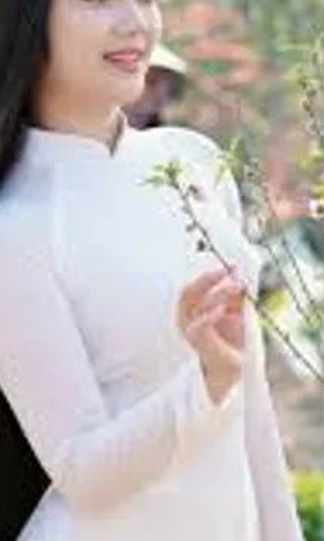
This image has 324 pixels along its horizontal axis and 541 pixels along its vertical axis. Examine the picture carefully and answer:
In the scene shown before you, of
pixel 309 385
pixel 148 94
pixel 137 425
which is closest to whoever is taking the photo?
pixel 137 425

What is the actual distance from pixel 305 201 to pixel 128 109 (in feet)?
6.67

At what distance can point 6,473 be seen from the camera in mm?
3687

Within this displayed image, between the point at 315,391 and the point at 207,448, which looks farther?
the point at 315,391

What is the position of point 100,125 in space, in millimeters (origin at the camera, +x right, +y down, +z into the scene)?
(-67, -158, 3749)

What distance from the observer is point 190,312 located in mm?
3438

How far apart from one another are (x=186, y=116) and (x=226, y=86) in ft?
14.0

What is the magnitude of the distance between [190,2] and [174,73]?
8510 millimetres

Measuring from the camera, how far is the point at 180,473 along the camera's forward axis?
3.58 metres

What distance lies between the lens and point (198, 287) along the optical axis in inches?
135

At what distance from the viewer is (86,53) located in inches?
142

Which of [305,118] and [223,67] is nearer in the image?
[305,118]

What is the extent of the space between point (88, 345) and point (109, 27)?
334mm

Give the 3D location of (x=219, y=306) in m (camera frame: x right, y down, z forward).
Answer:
(0.06, 0.04, 3.41)

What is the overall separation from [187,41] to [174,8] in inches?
76.7

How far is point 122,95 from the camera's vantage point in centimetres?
364

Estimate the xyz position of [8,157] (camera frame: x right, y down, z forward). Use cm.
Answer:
(-16, -12, 368)

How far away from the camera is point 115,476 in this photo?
3492mm

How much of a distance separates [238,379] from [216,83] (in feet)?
33.5

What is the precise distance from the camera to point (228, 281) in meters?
3.43

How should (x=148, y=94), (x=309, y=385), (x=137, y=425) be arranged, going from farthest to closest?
(x=309, y=385), (x=148, y=94), (x=137, y=425)

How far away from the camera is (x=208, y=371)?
3439 mm

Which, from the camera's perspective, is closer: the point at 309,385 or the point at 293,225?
the point at 293,225
